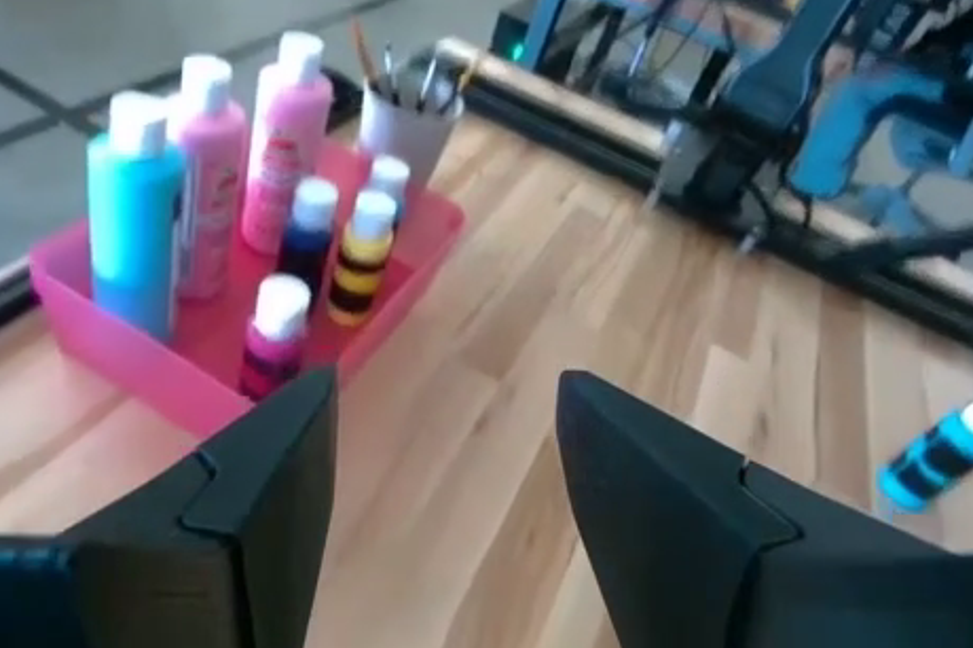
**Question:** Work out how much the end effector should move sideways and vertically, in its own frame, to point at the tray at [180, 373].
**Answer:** 120 mm to the left and 108 mm down

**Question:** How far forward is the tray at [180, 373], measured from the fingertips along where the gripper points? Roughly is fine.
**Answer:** 225 mm

